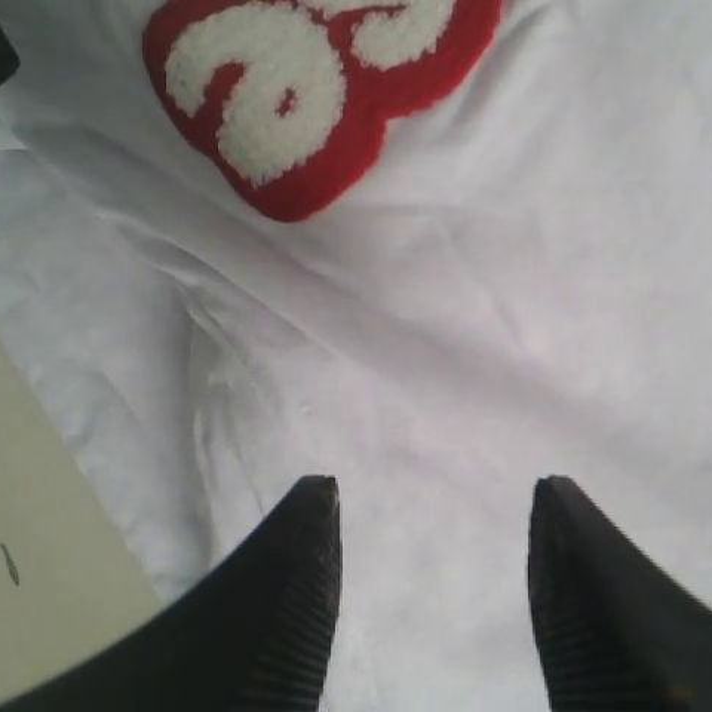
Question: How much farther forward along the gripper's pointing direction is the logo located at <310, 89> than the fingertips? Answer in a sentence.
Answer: Along the gripper's pointing direction, the logo located at <310, 89> lies ahead of the fingertips by 0.092 meters.

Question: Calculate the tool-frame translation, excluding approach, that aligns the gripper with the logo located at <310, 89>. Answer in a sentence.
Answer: To line the gripper up with the logo located at <310, 89> in its own frame, it should move 0.029 meters to the left and 0.063 meters up.

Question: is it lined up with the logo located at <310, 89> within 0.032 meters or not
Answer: no

